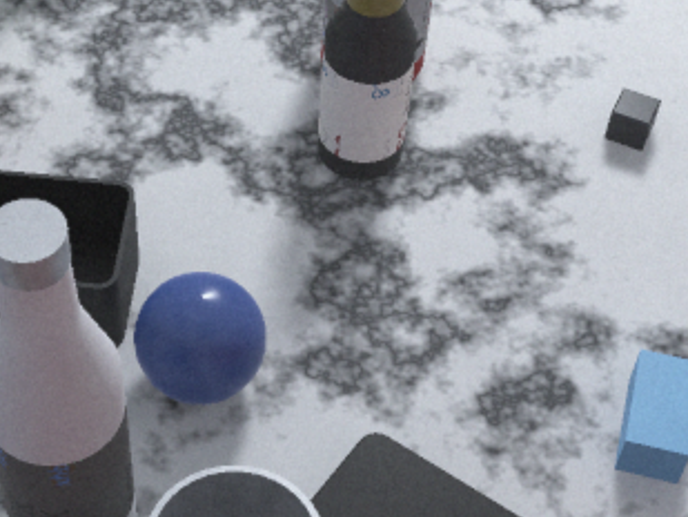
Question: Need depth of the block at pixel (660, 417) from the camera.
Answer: Approx. 78.0 centimeters

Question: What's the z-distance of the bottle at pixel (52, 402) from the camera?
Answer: Approx. 61.5 centimeters

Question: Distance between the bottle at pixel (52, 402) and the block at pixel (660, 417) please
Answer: Approx. 31.7 centimeters

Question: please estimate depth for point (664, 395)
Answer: Approx. 78.8 centimeters

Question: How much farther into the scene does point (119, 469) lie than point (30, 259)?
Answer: Approx. 11.4 centimeters

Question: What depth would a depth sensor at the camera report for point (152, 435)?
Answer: Approx. 78.7 centimeters

